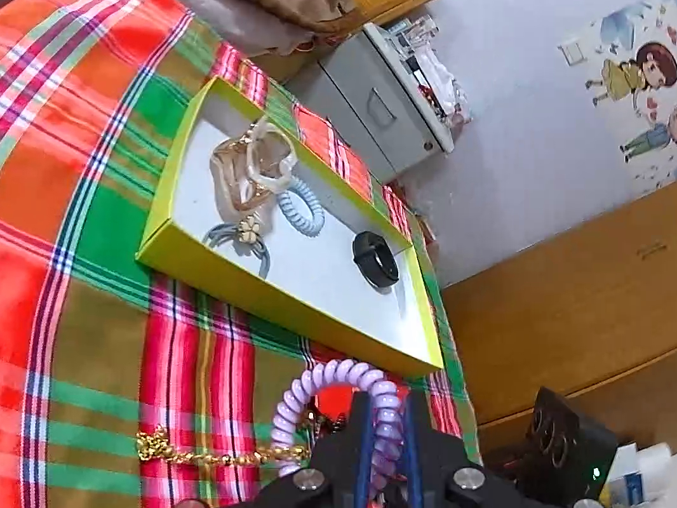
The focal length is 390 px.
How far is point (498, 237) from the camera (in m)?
1.59
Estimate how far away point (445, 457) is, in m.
0.09
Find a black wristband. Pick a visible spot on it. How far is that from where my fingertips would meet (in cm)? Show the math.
Where the fingertips would meet: at (385, 402), depth ≈ 13.1 cm
Black wristband: at (372, 255), depth ≈ 35.9 cm
Ahead = object depth - fingertip depth = 35.9 - 13.1 = 22.8 cm
Right of the fingertips ≈ -1.2 cm
Down from the fingertips ≈ -7.7 cm
Distance = √(ahead² + right² + down²) = √(22.8² + (-1.2)² + (-7.7)²) = 24.1 cm
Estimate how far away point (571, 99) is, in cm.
122.2
